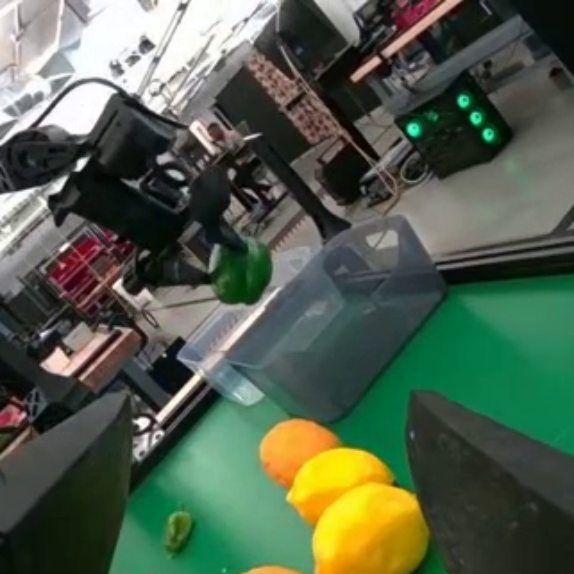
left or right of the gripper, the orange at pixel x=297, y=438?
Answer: right
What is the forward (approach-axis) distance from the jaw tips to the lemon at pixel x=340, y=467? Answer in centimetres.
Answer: 22.5
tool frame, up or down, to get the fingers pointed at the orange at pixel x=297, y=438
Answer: down
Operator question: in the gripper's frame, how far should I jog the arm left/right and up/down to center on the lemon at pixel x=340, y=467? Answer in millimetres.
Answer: 69 right, 166 down
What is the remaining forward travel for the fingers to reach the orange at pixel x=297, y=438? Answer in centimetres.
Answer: 29.0
